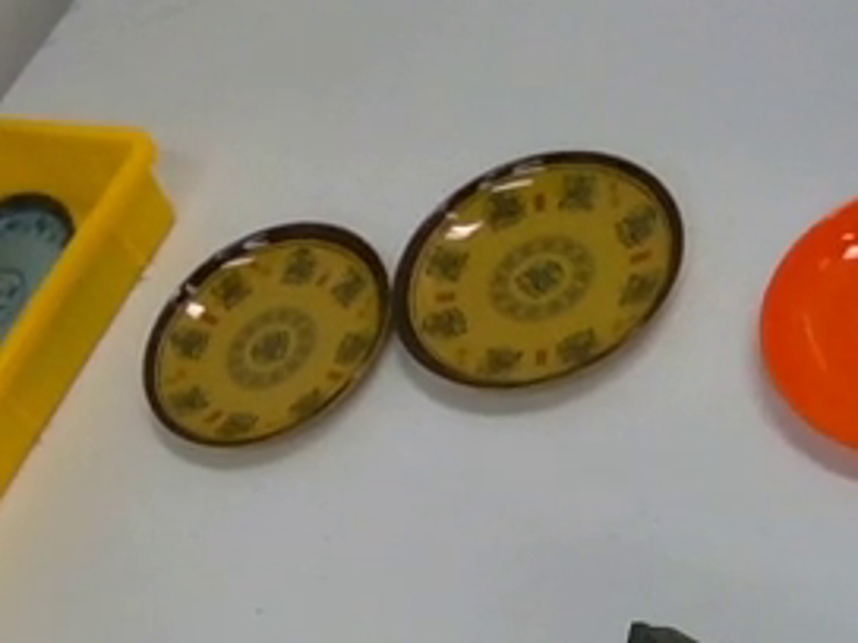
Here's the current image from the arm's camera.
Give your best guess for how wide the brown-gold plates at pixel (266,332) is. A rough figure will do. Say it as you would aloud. Fifteen centimetres.
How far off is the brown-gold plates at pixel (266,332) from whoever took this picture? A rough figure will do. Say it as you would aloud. Seventy centimetres.
